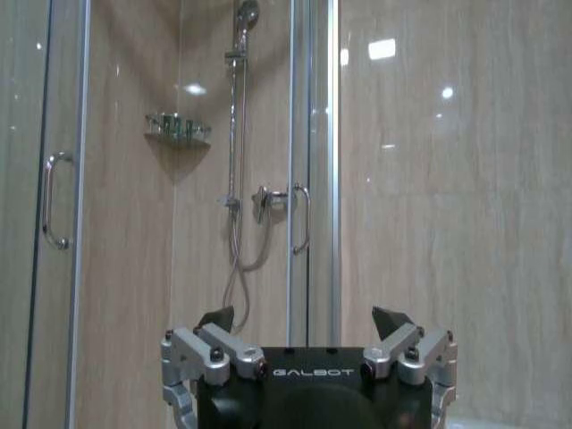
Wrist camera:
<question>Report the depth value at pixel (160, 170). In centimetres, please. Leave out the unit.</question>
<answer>145</answer>
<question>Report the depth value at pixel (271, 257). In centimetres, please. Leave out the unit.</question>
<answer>133</answer>
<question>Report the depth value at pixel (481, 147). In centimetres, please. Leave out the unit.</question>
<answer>110</answer>
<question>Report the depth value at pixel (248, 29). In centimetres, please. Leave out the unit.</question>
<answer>142</answer>
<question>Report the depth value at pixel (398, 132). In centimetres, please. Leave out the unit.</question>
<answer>120</answer>
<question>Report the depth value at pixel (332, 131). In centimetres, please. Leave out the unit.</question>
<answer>126</answer>
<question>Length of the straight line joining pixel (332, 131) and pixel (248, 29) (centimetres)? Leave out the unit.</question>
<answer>59</answer>
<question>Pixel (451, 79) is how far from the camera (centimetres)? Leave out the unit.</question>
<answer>114</answer>
